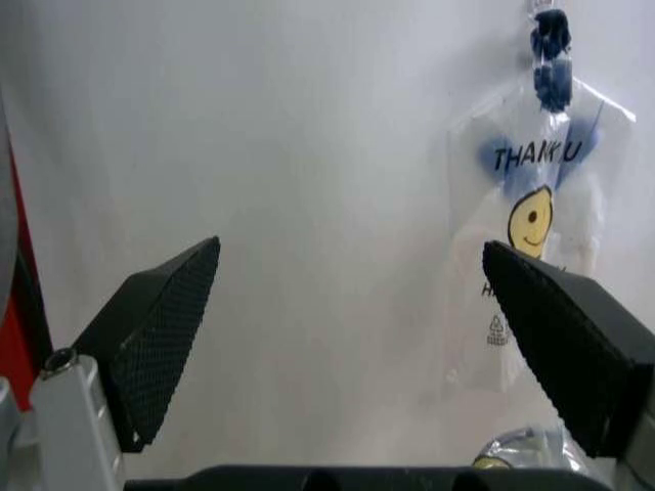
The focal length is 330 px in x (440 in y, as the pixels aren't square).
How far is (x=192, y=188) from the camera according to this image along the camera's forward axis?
51.8 cm

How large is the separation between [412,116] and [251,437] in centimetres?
50.0

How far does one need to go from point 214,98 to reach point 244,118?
4.8cm

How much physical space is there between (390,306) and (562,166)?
31.6cm

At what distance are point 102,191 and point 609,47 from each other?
30.77 inches

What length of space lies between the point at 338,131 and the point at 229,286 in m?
0.26

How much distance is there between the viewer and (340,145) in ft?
1.67

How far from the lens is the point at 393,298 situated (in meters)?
0.56

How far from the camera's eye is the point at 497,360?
0.48 m

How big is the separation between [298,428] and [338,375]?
0.11 meters

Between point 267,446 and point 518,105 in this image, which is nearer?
point 518,105

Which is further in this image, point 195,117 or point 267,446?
point 267,446

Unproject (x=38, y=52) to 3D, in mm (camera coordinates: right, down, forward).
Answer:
(-412, -213, 478)

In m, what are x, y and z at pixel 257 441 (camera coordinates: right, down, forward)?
(-0.122, 0.265, 0.609)

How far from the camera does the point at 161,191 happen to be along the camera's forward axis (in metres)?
0.52

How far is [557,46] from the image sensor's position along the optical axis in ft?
1.50

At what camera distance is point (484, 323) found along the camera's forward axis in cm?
49.3

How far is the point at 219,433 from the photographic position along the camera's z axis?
605 mm

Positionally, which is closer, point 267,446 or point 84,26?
point 84,26

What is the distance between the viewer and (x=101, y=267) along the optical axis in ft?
1.77

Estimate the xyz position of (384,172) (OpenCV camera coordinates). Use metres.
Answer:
(0.094, -0.089, 0.518)
